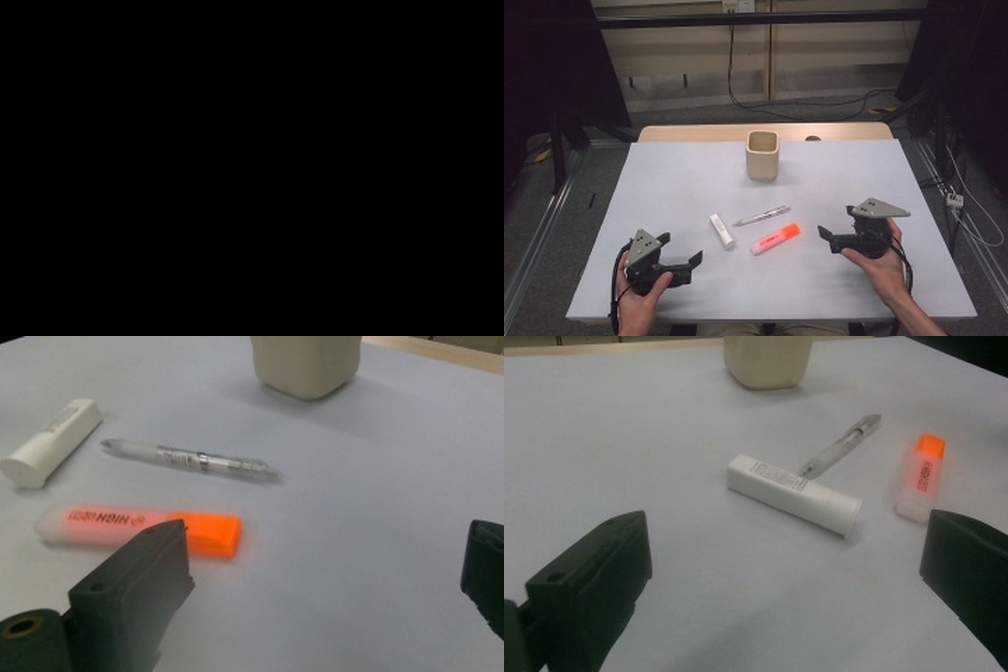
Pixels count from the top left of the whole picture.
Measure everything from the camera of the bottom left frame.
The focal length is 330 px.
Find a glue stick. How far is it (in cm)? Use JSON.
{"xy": [50, 442], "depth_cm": 23.3}
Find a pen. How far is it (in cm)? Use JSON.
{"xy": [189, 459], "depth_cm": 23.4}
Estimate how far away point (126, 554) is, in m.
0.074
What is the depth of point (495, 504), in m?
0.204
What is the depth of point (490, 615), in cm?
8.4
